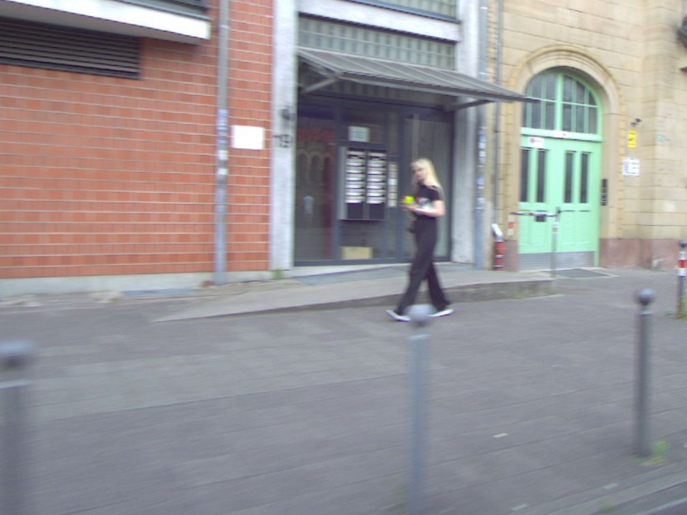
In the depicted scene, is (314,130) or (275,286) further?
(314,130)

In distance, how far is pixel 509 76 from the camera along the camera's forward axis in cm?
1129

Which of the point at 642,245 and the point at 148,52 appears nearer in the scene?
the point at 148,52

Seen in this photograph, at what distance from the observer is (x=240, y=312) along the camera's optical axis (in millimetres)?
7341

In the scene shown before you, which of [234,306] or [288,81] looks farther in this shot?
[288,81]

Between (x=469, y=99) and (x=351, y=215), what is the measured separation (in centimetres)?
259

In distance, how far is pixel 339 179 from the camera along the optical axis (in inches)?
406

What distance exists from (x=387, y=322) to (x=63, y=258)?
4059 millimetres

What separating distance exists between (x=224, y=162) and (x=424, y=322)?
3540 millimetres

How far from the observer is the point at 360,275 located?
948cm

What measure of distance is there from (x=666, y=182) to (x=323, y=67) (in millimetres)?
7802

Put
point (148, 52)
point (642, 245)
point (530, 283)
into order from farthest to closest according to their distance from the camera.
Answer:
point (642, 245) > point (530, 283) > point (148, 52)

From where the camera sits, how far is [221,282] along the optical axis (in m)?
9.15

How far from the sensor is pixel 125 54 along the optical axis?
854 cm

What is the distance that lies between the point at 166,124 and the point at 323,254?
13.4 ft

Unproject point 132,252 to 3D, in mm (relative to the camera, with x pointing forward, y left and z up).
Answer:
(8747, 2618, 74)

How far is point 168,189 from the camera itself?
8890 millimetres

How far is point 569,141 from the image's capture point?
12.4m

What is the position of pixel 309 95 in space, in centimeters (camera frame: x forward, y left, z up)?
(1002, 49, 230)

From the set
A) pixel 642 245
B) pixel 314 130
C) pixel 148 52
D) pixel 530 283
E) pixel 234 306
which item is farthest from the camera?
pixel 642 245

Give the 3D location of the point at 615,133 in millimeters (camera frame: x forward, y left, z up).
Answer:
(12621, -5271, 2313)

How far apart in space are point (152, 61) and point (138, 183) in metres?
1.49

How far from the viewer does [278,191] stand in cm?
957
